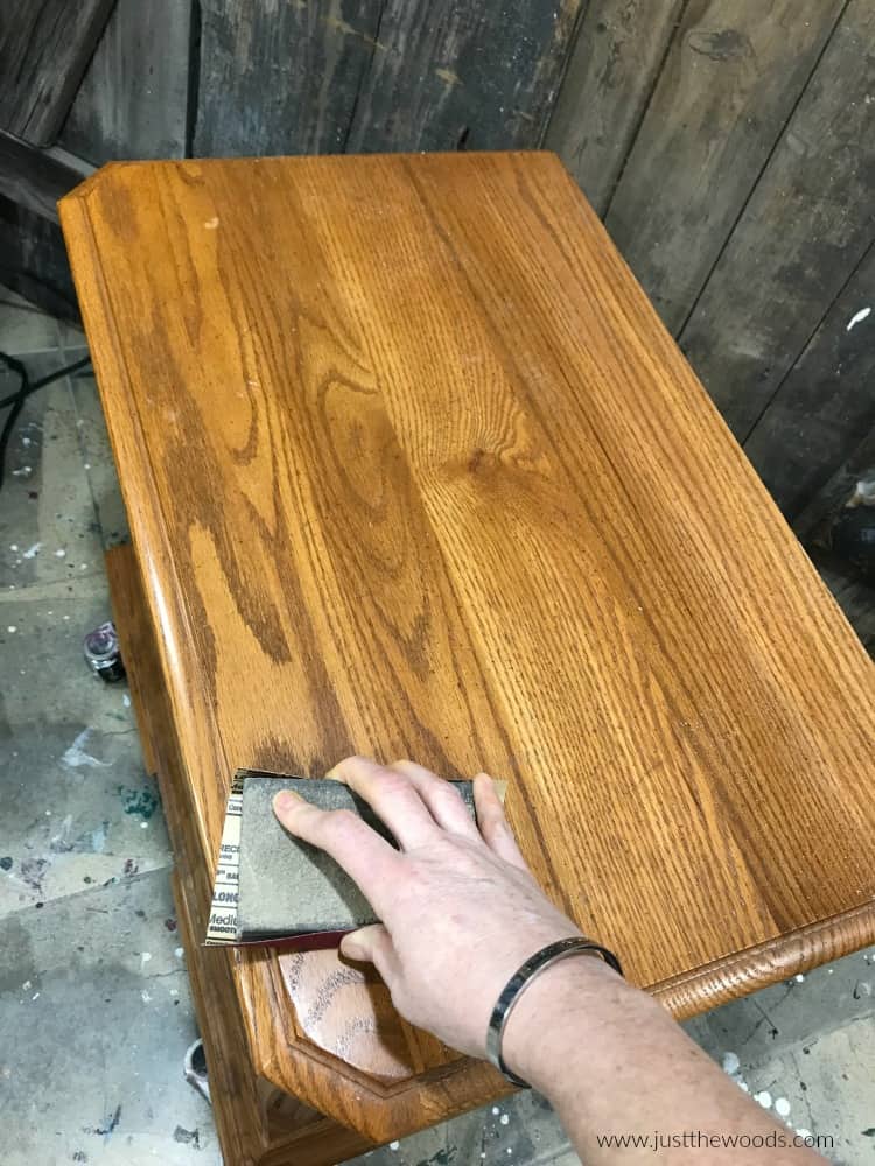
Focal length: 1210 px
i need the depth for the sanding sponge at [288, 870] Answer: 57.0 centimeters.
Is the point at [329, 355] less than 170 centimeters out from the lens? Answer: Yes.
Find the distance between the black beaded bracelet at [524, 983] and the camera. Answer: 50.2 centimeters.
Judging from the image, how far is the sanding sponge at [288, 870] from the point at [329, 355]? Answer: 33.5 centimeters.
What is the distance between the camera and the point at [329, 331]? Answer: 76.7 centimeters.
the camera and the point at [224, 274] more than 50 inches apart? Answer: No.
